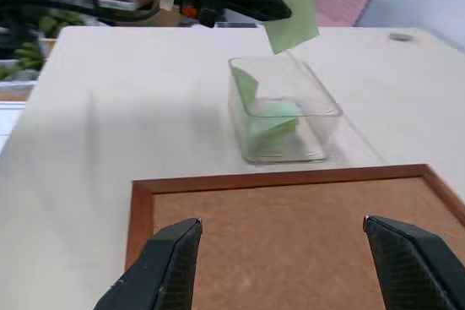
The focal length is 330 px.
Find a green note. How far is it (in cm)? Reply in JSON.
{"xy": [287, 33], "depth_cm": 32.9}
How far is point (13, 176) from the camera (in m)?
0.306
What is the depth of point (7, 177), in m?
0.303
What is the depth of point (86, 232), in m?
0.261
